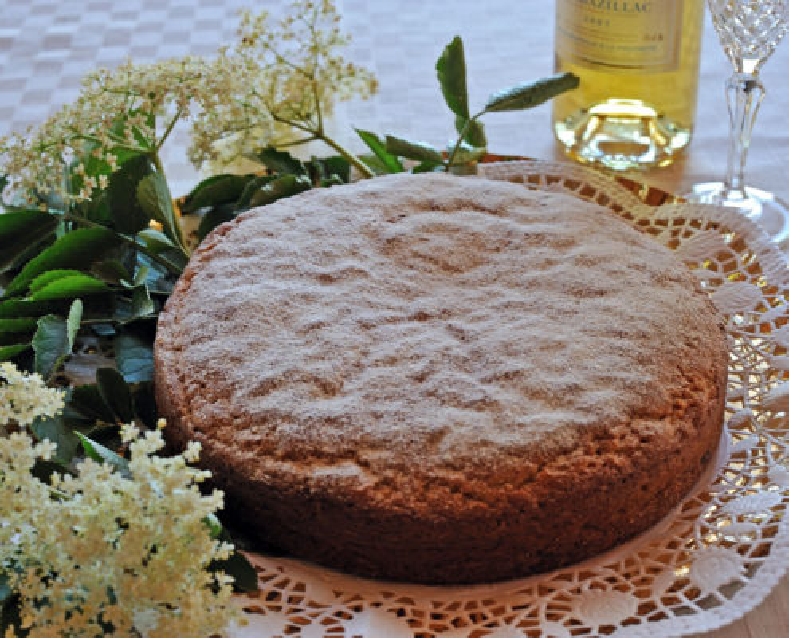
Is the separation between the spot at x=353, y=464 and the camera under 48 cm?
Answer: No.
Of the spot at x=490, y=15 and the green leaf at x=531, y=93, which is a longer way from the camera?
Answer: The spot at x=490, y=15.
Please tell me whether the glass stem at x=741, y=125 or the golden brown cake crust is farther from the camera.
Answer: The glass stem.
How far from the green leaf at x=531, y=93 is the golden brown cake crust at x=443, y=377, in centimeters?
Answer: ~24.4 cm.
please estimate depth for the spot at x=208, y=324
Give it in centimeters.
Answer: ~77.4 cm.
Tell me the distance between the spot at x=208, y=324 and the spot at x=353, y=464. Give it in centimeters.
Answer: ~11.1 cm.
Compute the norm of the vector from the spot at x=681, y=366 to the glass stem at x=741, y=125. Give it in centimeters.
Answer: ~23.2 cm.
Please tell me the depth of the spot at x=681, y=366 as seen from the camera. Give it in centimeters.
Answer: ~74.8 cm.
